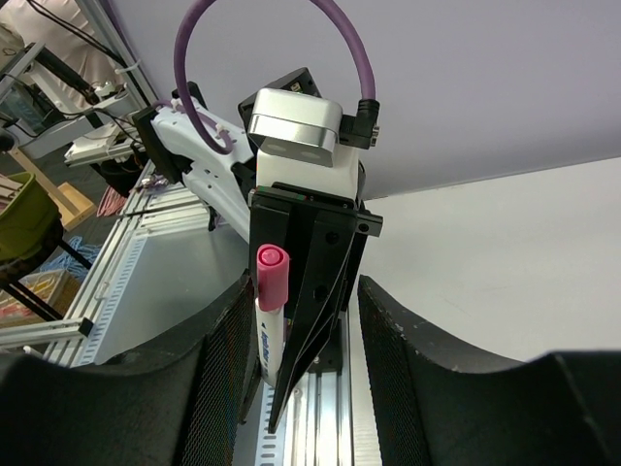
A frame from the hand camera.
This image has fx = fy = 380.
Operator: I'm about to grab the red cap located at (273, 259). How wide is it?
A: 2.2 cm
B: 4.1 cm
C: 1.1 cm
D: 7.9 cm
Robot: C
